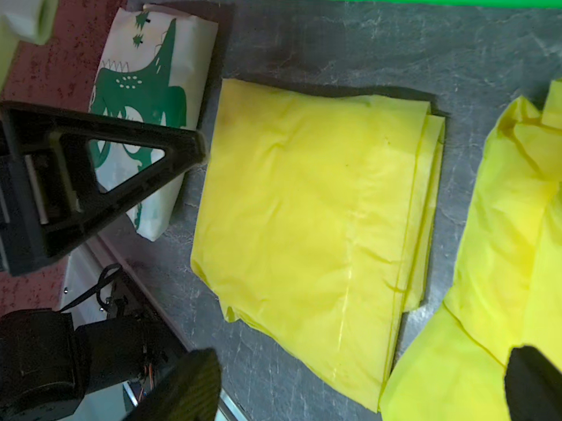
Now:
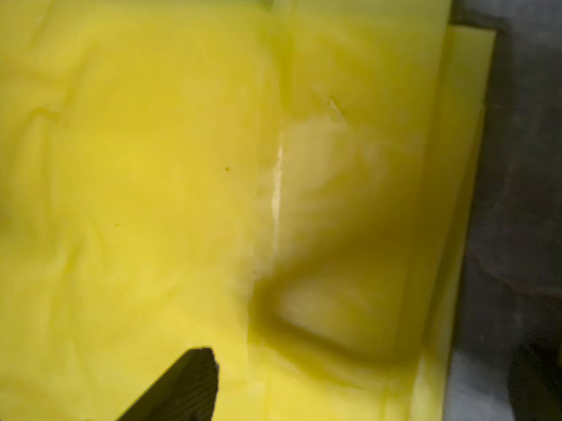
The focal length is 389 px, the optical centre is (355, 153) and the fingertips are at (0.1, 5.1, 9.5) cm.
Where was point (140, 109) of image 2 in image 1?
[316, 143]
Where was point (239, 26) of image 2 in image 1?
[357, 113]
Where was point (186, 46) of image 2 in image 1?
[337, 120]
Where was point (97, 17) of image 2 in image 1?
[306, 108]
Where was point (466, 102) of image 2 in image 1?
[431, 142]
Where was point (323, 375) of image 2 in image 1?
[376, 256]
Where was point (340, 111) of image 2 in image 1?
[388, 143]
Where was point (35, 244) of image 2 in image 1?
[260, 204]
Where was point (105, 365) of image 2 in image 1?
[278, 264]
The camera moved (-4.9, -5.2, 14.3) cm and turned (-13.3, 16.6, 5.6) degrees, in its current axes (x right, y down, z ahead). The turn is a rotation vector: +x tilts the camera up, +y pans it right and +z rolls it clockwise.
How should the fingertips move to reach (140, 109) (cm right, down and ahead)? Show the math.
Match in image 1: (316, 143)
Lens distortion: small
With the camera's turn undone = (316, 143) rotated by (13.3, -16.6, -5.6) degrees = (186, 56)
Shift in y = 56 - 109 = -53 px
Pixels from centre = 56 - 153 = -97 px
Depth = (focal length * move down - pixels from centre * move ahead) / shift = (389 * (-5.2) - (-97) * 14.3) / (-53) = (-2022.8 - (-1387.1)) / (-53) = -635.7 / (-53) = 12.0 cm
Right of the camera = (x - centre x) * depth / focal length = (140 - 355) * 12.0 / 389 = -6.6 cm
Down from the camera = (y - centre y) * depth / focal length = (109 - 153) * 12.0 / 389 = -1.4 cm
From the fingertips = (right, down, depth) - fingertips = (-6.6, -1.4, 12.0) - (0.1, 5.1, 9.5) = (-6.7, -6.5, 2.5) cm
If I closed now, would that point be between the fingertips? no
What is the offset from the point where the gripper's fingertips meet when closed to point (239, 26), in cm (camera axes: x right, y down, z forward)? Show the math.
Match in image 1: (357, 113)
Lens distortion: small, but non-square pixels can throw off triangulation
Depth by eye ≈ 9.7 cm
Right of the camera ≈ -2.9 cm
Down from the camera ≈ -2.9 cm
From the fingertips = (right, down, depth) - fingertips = (-2.9, -2.9, 9.7) - (0.1, 5.1, 9.5) = (-3.0, -8.0, 0.2) cm
If I closed now, would that point be between the fingertips? no
